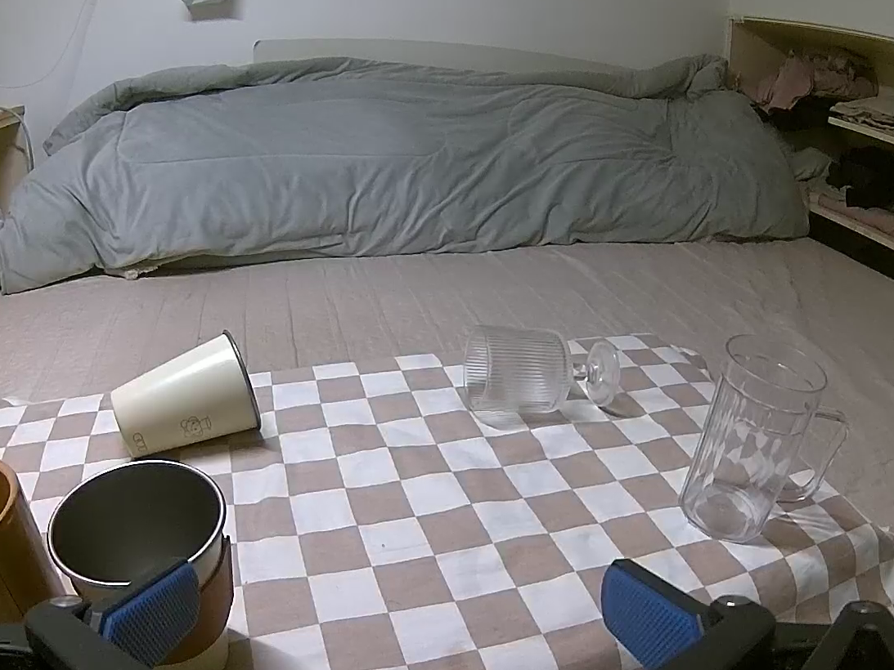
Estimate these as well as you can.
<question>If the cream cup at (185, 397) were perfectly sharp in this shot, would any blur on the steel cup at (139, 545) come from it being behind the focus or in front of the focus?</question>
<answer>in front of the focus</answer>
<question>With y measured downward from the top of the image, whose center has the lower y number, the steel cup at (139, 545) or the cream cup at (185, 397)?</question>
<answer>the cream cup</answer>
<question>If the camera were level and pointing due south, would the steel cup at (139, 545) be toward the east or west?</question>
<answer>east</answer>
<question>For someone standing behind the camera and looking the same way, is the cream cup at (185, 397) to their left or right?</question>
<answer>left</answer>
